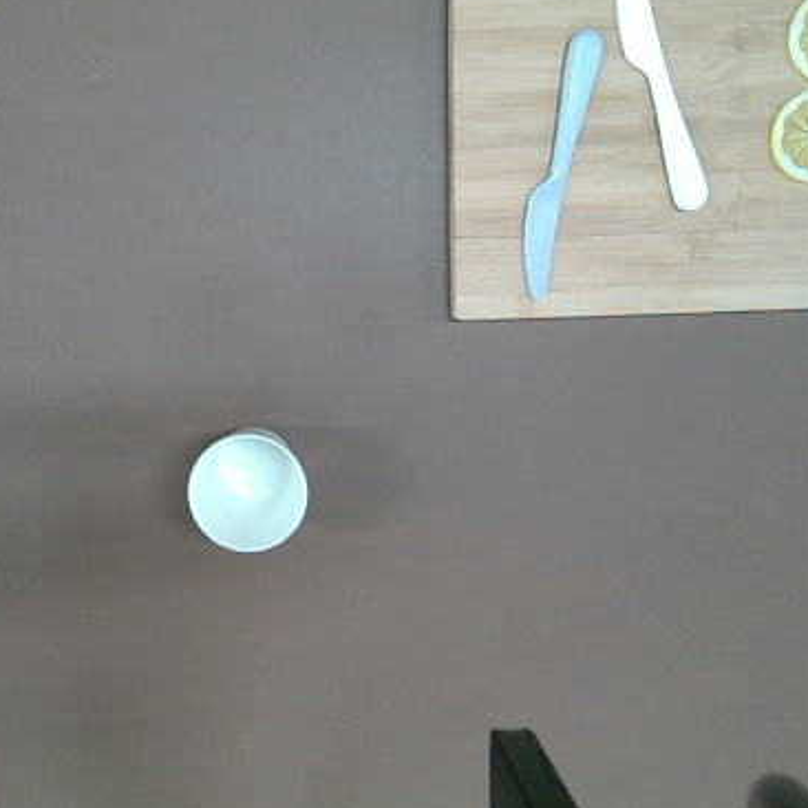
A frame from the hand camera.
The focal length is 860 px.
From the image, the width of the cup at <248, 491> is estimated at 7.8 cm.
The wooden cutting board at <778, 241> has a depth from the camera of 58.0 cm.
